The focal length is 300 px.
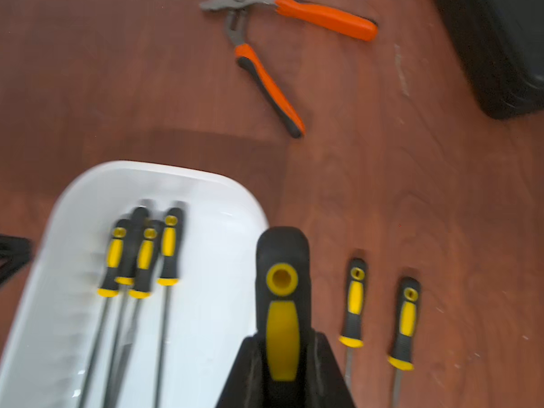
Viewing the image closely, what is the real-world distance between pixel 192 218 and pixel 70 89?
0.202 m

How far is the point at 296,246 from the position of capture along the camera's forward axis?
0.088m

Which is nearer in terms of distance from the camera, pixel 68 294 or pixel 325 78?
pixel 68 294

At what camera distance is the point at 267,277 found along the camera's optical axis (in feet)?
0.287

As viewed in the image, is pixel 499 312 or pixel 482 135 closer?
pixel 499 312

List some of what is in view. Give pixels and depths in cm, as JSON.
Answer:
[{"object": "white tub", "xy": [54, 271], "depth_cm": 24.2}, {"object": "file", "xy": [281, 281], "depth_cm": 8.8}, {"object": "table", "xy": [523, 244], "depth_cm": 24.0}]

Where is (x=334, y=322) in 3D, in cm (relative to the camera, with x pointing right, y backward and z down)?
(5.2, -25.1, 8.9)

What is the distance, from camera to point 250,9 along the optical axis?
32.6 cm

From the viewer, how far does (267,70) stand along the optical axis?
30.7 centimetres

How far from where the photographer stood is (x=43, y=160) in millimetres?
322

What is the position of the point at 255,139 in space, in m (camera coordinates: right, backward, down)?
(-0.016, -0.294, -0.059)

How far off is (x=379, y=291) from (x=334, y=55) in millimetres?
216

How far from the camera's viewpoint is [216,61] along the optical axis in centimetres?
31.9

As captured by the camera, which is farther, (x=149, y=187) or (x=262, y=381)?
(x=149, y=187)

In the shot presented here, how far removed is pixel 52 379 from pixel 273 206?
21.0cm

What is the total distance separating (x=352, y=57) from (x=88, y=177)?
0.850 feet

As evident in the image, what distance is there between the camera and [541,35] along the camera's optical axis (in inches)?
8.15

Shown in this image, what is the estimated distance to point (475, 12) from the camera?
234 millimetres
